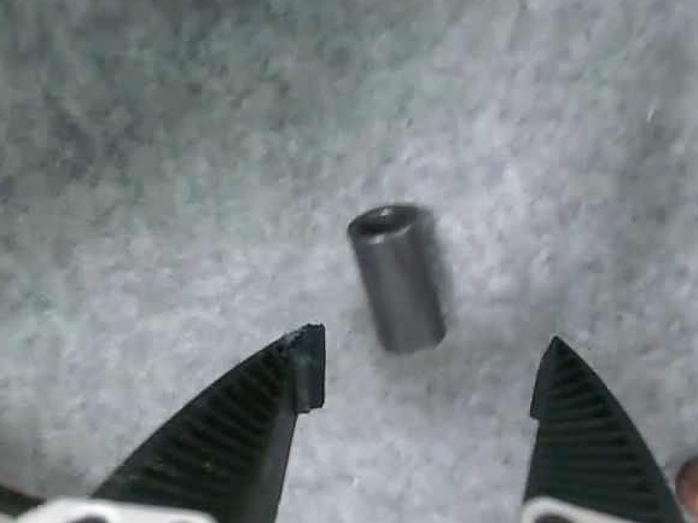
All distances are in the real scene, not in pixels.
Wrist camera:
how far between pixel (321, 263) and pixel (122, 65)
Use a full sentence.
The Euclidean distance from pixel (321, 263) to pixel (122, 65) measures 6.5 cm.
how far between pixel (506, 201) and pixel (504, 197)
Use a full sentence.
The Euclidean distance from pixel (506, 201) to pixel (504, 197) measures 0.1 cm.
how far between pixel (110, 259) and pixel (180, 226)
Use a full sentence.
The Euclidean distance from pixel (110, 259) to pixel (180, 226) measures 2.2 cm.
